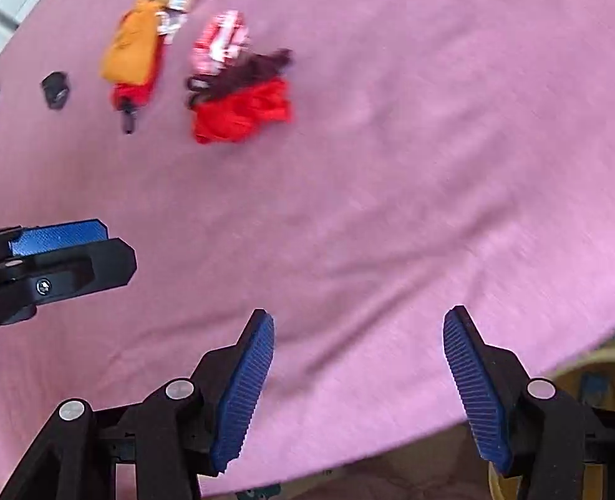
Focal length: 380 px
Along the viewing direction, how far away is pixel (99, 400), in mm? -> 369 millimeters
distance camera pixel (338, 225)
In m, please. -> 0.271 meters
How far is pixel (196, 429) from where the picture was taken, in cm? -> 7.4 centimeters
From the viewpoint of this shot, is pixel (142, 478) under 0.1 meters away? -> Yep
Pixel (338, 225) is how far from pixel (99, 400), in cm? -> 34.0 centimeters
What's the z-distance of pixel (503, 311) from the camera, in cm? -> 20.8 centimeters
